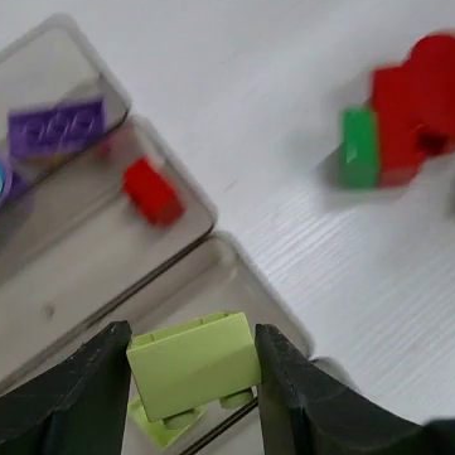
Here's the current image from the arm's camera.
<question>Name the side of the red lego at (148,188) where the purple lego at (61,129) isn't, left or right.</question>
<answer>right</answer>
<question>Someone told to hand over the left one of the purple lego at (61,129) and the red lego at (148,188), as seen in this photo, gives the purple lego at (61,129). Was that wrong?</question>
<answer>no</answer>
